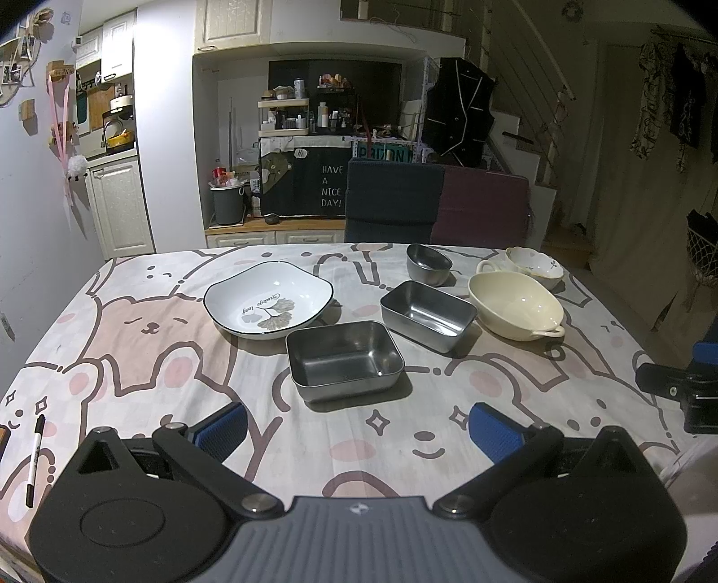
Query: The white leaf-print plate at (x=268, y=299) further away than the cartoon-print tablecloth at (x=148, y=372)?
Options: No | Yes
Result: Yes
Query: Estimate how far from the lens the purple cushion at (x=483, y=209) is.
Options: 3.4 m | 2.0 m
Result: 2.0 m
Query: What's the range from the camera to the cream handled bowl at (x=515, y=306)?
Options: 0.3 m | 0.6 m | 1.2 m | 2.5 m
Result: 0.6 m
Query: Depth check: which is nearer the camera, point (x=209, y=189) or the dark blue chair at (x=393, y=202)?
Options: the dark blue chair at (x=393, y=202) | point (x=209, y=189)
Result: the dark blue chair at (x=393, y=202)
